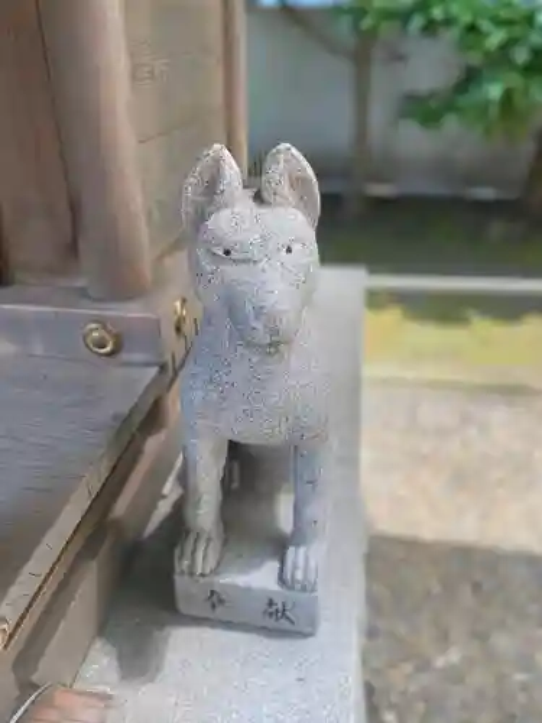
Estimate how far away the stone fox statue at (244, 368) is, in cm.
57.3
